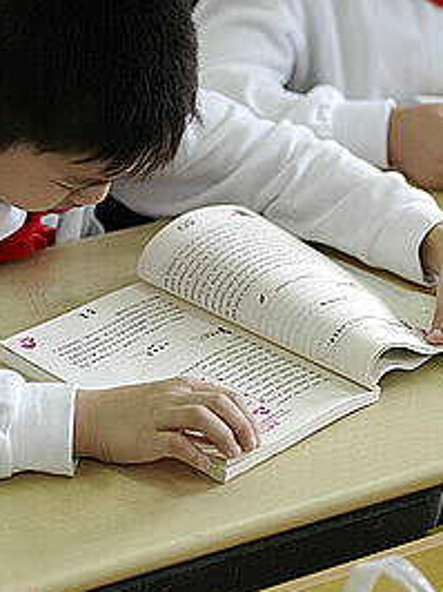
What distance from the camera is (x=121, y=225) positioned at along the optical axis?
185 cm

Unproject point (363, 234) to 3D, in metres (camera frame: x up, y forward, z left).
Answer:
(0.06, 1.59, -0.13)

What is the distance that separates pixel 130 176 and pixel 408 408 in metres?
0.30

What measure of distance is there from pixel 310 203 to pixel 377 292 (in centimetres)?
13

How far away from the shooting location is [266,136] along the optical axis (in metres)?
1.67

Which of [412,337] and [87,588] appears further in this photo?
[412,337]

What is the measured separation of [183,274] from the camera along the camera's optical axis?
152cm

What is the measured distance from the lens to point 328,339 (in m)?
1.42

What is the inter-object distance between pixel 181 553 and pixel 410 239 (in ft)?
1.46

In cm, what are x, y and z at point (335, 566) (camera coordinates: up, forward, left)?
(-21, 133, -9)

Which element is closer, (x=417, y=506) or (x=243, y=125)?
(x=417, y=506)

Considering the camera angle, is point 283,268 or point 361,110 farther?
point 361,110

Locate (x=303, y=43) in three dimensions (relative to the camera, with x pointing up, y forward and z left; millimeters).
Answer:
(286, 1943, -93)

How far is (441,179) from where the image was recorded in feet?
5.69

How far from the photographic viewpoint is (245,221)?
5.21 ft

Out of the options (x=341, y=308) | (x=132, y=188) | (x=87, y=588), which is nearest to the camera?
(x=87, y=588)

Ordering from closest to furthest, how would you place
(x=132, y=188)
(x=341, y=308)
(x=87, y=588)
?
(x=87, y=588)
(x=341, y=308)
(x=132, y=188)

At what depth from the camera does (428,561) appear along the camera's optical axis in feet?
4.18

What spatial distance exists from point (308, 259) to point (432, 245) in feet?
0.39

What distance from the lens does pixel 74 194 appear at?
1427 millimetres

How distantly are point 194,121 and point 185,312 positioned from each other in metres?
0.18

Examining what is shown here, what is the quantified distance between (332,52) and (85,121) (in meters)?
0.68

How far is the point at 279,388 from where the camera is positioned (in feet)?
4.59
